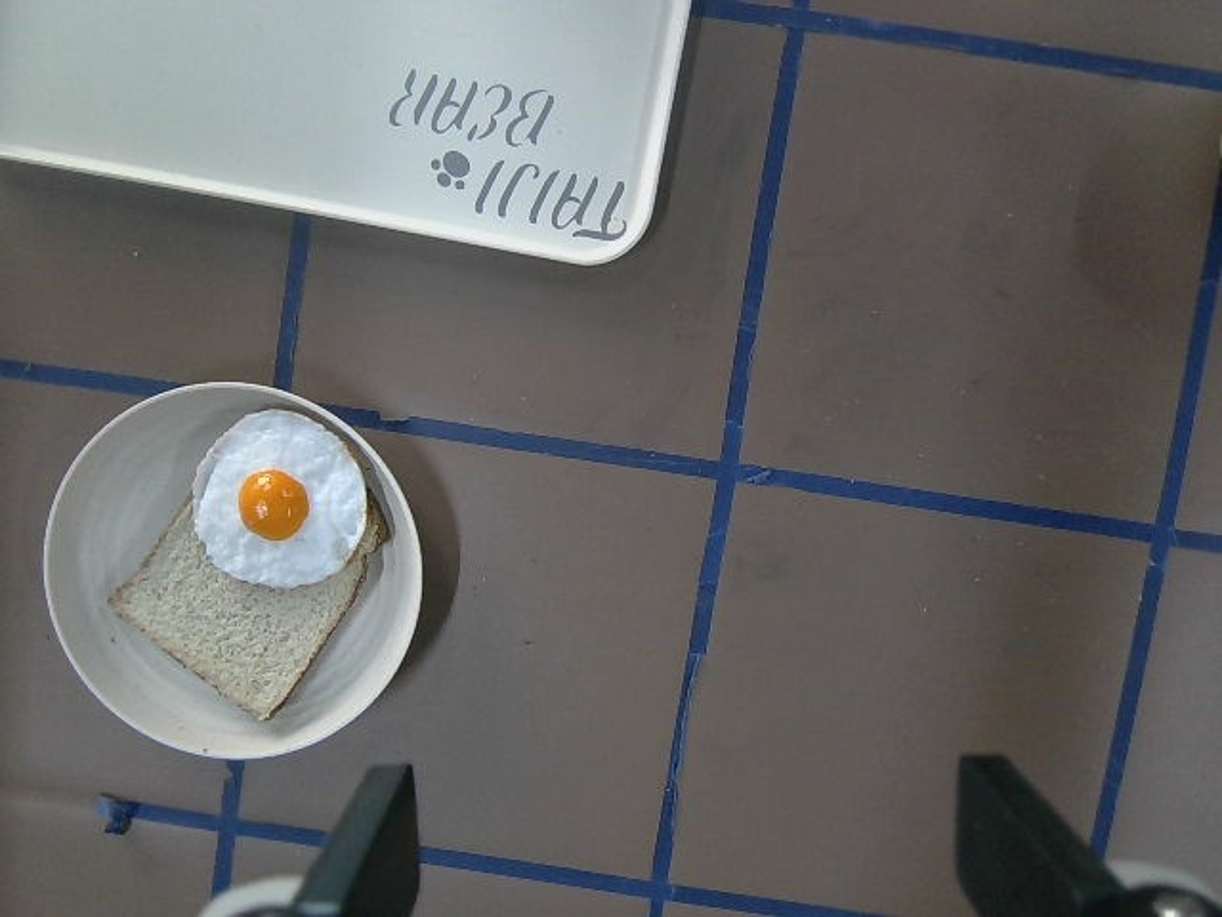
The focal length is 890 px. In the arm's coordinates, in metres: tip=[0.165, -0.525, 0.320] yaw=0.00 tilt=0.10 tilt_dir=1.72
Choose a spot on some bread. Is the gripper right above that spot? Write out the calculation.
Bread: at (249, 639)
Spot straight below the gripper: (648, 557)
Error right in the image ≈ -0.215 m
Error up in the image ≈ -0.039 m
Image right, in the arm's axes = (cos(yaw), sin(yaw)) = (cos(0.00), sin(0.00)) = (1.000, 0.000)
Image up, in the arm's axes = (-sin(yaw), cos(yaw)) = (0.000, 1.000)
Move = error right × image right + error up × image up = -0.215 × (1.000, 0.000) + (-0.039) × (0.000, 1.000) = (-0.215, -0.039) m
New position = tip + move = (0.165, -0.525) + (-0.215, -0.039) = (-0.050, -0.564) m
Distance to move = √((-0.215)² + (-0.039)²) = 0.219 m
Lined up (within 0.02 m)? 0.219 ≥ 0.02, so no
